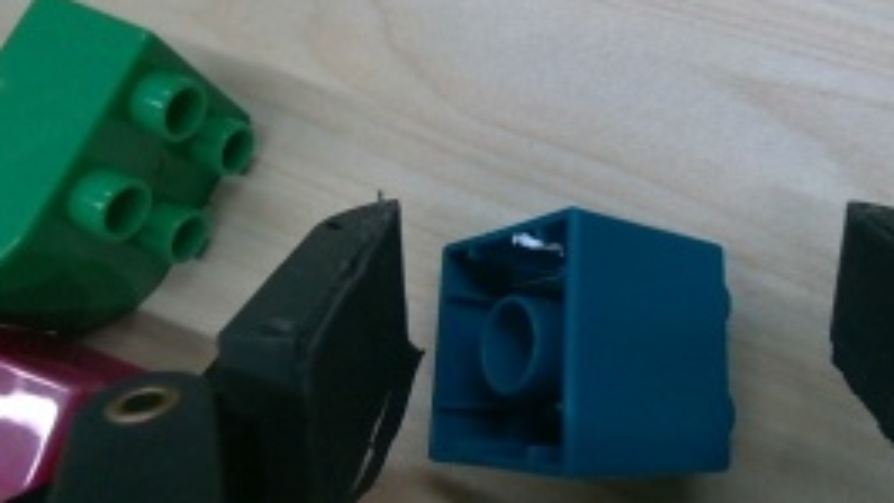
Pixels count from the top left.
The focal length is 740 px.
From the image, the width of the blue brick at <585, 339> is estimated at 36 millimeters.
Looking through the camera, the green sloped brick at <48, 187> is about 96 millimeters away.
